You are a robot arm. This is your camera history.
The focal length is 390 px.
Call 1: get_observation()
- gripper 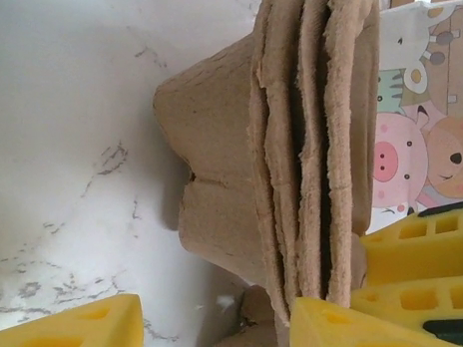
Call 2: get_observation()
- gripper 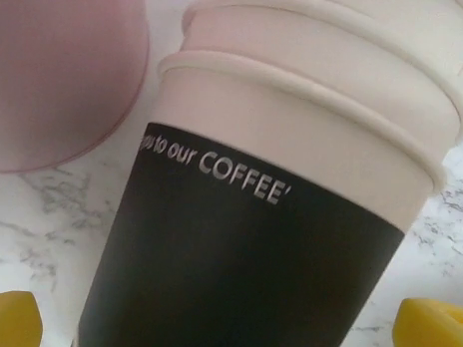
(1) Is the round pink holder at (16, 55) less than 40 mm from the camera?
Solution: no
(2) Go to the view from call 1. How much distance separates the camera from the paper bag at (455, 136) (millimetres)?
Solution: 253 mm
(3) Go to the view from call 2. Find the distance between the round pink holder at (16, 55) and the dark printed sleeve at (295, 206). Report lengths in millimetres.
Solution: 60 mm
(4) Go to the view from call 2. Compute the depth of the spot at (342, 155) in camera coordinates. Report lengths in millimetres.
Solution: 81 mm
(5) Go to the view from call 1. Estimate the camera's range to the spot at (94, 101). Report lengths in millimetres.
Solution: 114 mm
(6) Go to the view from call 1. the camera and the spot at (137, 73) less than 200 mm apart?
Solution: yes
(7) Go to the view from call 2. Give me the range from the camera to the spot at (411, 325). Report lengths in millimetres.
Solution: 87 mm
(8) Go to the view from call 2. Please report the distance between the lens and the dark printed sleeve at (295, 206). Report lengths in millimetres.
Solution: 80 mm
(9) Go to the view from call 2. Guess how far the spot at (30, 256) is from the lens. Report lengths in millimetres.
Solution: 143 mm
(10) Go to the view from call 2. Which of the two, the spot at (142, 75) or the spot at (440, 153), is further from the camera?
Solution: the spot at (142, 75)
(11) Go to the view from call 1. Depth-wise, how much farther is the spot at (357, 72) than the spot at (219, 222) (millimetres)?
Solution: 33 mm
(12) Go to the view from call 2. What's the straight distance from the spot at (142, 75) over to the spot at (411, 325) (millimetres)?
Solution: 125 mm
